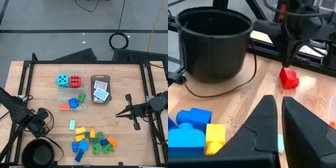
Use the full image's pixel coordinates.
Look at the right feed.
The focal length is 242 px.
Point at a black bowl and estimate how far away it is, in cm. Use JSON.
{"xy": [215, 43], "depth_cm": 48.7}
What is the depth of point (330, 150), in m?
0.06
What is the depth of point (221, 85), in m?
0.57
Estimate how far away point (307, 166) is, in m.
0.07
